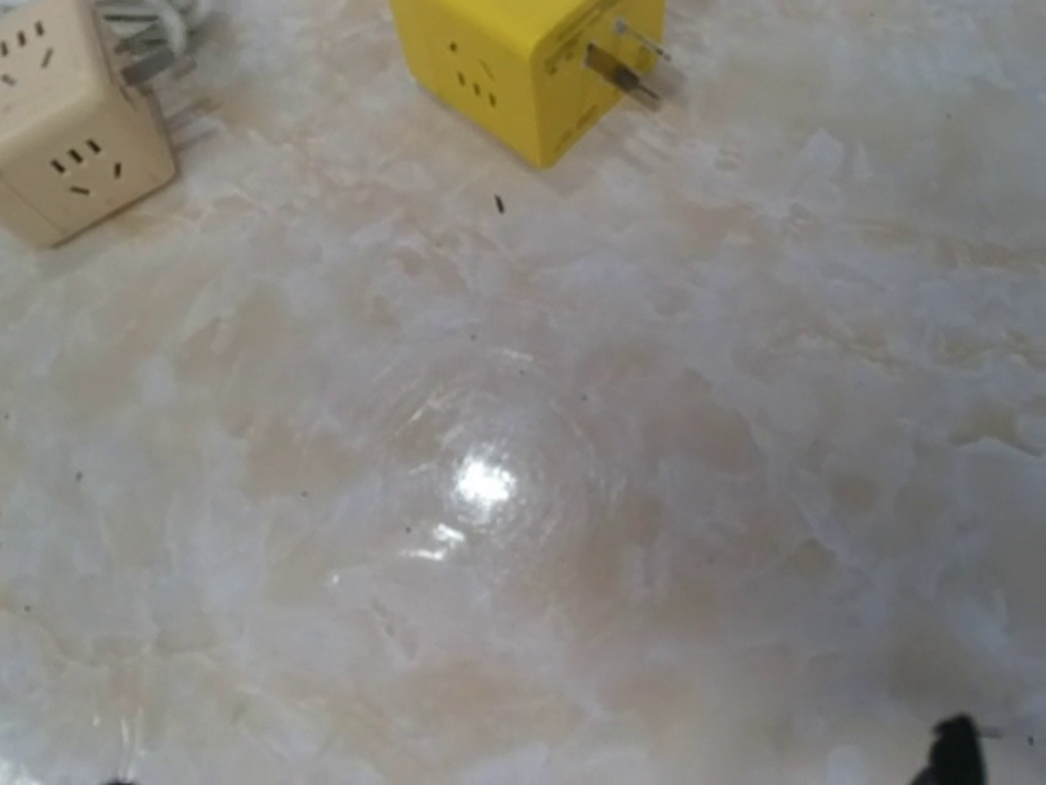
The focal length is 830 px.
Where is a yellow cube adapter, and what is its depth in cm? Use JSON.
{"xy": [535, 69], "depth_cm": 20.5}
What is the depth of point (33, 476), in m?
0.237
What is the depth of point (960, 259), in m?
0.234
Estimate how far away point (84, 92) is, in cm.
21.3
